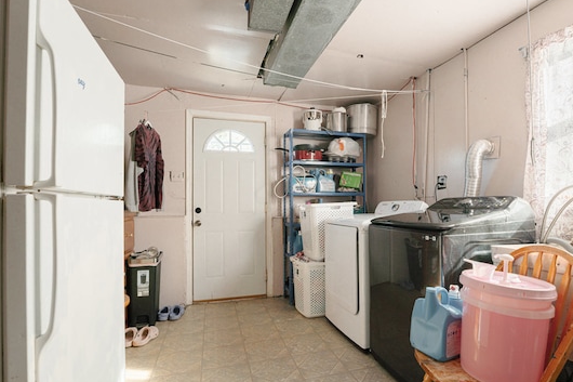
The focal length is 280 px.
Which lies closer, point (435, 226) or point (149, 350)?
point (435, 226)

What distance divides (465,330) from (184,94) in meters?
3.36

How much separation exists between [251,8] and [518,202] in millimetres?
1901

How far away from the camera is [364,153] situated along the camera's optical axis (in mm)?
3317

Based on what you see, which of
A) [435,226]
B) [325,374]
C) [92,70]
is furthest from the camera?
[325,374]

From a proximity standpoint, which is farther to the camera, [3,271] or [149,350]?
[149,350]

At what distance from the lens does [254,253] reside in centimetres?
340

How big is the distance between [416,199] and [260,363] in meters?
2.06

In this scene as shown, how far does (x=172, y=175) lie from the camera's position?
10.5 feet

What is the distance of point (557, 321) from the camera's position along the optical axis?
90 cm

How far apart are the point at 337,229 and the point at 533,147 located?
56.4 inches

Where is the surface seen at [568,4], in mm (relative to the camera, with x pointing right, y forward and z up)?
(1625, 1524, 1066)

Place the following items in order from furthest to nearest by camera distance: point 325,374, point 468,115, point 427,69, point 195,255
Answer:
point 195,255
point 427,69
point 468,115
point 325,374

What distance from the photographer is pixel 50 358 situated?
743 mm

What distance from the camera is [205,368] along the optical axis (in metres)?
1.93

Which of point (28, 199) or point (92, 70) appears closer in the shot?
point (28, 199)

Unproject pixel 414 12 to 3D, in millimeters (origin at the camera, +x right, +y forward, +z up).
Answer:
(849, 1808, 1165)

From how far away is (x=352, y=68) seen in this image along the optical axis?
2.65 metres

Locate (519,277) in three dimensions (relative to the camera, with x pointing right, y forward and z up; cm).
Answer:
(86, 94, -32)

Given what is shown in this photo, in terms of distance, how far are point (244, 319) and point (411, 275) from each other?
185 cm

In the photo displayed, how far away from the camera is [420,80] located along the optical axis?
9.01ft

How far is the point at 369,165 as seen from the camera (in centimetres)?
369

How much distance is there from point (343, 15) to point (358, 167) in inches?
85.1
